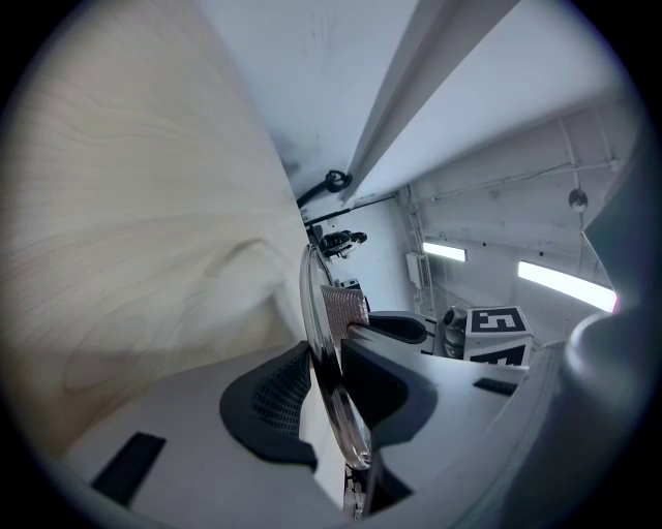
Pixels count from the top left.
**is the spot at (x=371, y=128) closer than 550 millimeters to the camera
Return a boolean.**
false

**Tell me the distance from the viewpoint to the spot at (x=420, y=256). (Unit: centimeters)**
~373.6 centimeters

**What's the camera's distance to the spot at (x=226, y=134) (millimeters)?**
~160 millimeters

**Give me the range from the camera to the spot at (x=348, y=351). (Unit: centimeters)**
~8.9 centimeters

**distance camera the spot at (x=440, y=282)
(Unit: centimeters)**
~369.9 centimeters

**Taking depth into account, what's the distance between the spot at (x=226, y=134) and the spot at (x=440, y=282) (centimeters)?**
~480.4 centimeters

